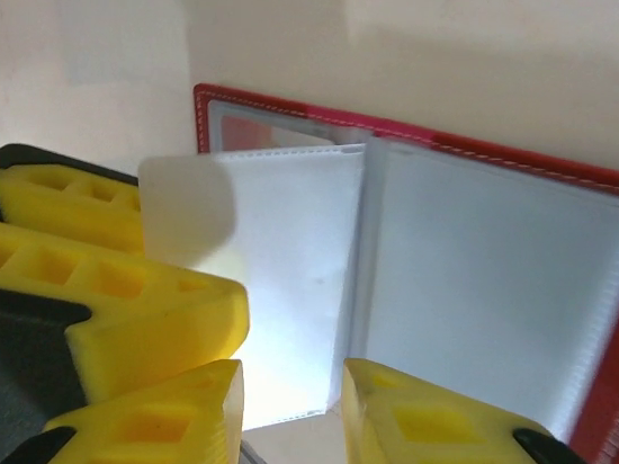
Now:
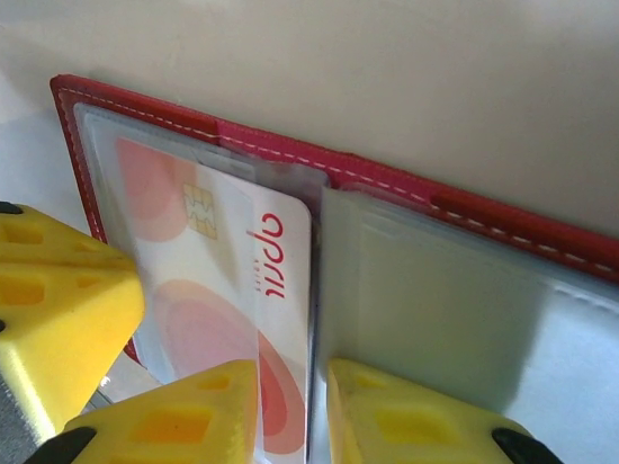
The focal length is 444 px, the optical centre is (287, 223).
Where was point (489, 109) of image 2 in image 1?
[455, 82]
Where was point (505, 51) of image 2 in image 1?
[461, 50]
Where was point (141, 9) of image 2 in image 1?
[260, 43]
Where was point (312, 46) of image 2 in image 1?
[362, 57]
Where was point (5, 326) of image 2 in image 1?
moved
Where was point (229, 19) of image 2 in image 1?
[314, 45]
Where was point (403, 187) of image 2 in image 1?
[411, 134]
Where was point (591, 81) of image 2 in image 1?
[502, 62]
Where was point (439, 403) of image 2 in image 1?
on the gripper
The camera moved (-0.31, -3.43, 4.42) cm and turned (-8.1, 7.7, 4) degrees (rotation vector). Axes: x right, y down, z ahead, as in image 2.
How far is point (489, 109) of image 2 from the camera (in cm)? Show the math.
Same point in image 1: (455, 82)
Lens distortion: small
Corrected for the turn = (455, 82) rotated by (8.1, -7.7, -4) degrees = (385, 7)
Parallax in x = 385 - 489 = -104 px
Pixels from centre = 385 - 287 = 98 px
Depth = (focal length * move right - pixels from centre * move ahead) / parallax = (444 * (-0.31) - 98 * 4.42) / (-104) = (-137.64 - 433.16) / (-104) = -570.8 / (-104) = 5.5 cm
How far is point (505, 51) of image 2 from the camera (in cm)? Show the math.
Same point in image 1: (461, 50)
Lens distortion: small
Corrected for the turn = (461, 50) rotated by (8.1, -7.7, -4) degrees = (390, -28)
Parallax in x = 390 - 505 = -115 px
Pixels from centre = 390 - 287 = 103 px
Depth = (focal length * move right - pixels from centre * move ahead) / parallax = (444 * (-0.31) - 103 * 4.42) / (-115) = (-137.64 - 455.26) / (-115) = -592.9 / (-115) = 5.2 cm
